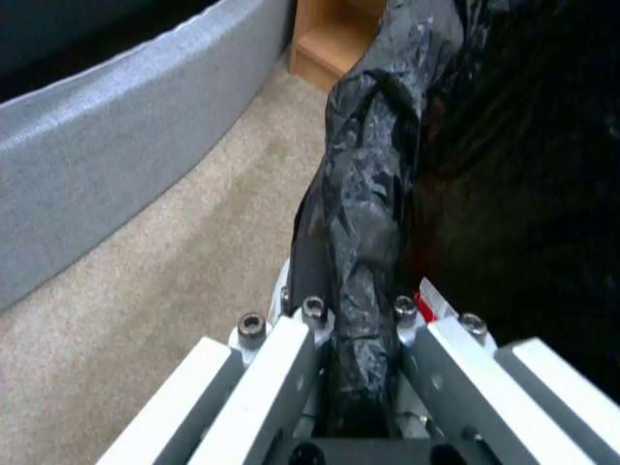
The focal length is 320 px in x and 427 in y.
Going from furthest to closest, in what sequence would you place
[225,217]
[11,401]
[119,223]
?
[225,217] → [119,223] → [11,401]

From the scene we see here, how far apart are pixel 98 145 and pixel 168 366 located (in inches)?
9.17

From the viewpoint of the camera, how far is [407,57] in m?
0.13

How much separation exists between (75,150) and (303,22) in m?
0.55

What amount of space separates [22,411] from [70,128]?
0.819 ft

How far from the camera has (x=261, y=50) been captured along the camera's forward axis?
0.67m

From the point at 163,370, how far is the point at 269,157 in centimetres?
36.3

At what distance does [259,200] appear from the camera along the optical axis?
0.59 meters

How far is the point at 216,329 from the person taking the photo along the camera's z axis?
45.5 centimetres

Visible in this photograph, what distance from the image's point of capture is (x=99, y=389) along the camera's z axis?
384mm

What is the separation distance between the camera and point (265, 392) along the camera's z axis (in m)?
0.07

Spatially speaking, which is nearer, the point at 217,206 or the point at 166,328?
the point at 166,328

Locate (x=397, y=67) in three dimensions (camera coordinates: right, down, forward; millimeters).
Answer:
(37, -51, 132)

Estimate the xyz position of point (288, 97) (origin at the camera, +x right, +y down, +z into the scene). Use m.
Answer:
(-0.053, -0.242, 0.765)

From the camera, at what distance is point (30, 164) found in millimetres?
343

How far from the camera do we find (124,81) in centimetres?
40.2

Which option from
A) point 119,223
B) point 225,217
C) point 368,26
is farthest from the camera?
point 368,26

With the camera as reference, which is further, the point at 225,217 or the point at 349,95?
the point at 225,217

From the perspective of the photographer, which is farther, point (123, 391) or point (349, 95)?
point (123, 391)

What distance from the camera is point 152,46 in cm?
44.2

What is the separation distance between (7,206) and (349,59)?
2.231 ft

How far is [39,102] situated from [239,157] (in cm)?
32.5

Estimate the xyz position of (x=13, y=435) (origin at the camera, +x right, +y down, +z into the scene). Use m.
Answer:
(-0.327, 0.171, 0.344)
